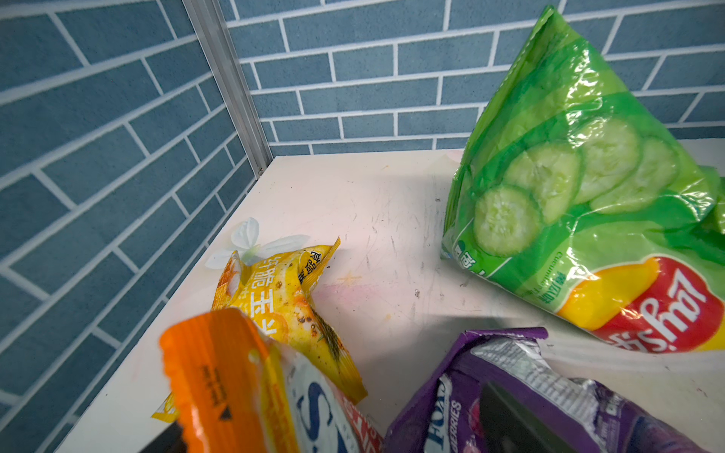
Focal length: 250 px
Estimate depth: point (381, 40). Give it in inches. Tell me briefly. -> The range from the camera to point (381, 40) is 12.8 inches.
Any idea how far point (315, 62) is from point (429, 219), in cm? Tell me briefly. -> From point (315, 62) to point (429, 219) it is 26.4 centimeters.
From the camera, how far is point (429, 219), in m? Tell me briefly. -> In this image, the depth of point (429, 219) is roughly 0.278 meters.
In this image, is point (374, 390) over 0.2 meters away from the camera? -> Nope
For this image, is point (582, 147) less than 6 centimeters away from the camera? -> Nope
